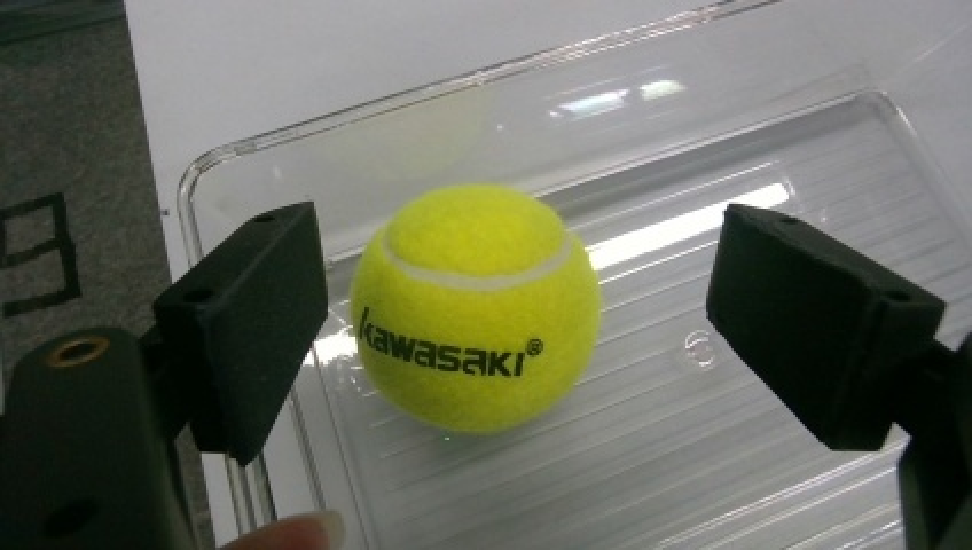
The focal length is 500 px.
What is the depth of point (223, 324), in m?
0.07
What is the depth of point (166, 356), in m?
0.07
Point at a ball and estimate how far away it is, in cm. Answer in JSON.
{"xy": [475, 308], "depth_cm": 11.2}
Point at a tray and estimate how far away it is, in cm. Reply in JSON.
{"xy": [734, 138], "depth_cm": 20.0}
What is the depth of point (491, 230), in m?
0.12
